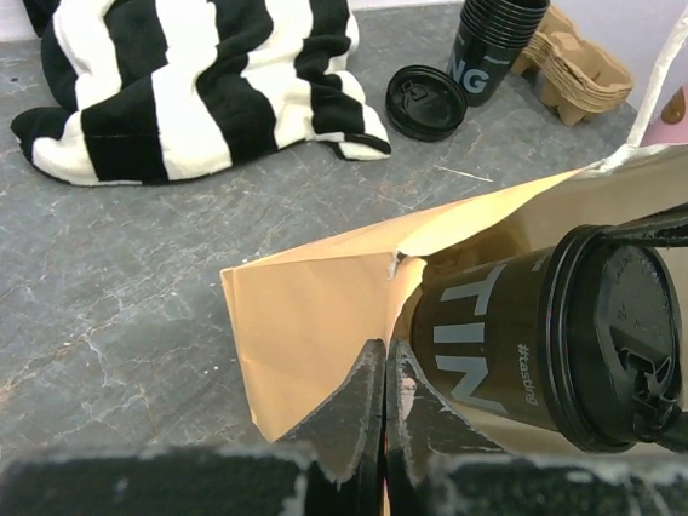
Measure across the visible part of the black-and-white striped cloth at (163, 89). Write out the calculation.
Physical span ≈ 29.2 cm
Edge pixels: (51, 89), (361, 89)
Apparent span = 361 − 51 = 310 px
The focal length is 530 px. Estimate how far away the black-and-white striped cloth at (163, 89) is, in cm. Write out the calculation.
Distance from the camera = focal length × physical span / apparent span = 530 × 29.2 / 310 = 49.9 cm
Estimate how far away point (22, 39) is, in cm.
51.7
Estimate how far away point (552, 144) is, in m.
0.668
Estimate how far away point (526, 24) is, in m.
0.565
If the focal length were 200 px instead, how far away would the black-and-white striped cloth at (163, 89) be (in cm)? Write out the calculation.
Distance from the camera = focal length × physical span / apparent span = 200 × 29.2 / 310 = 18.8 cm
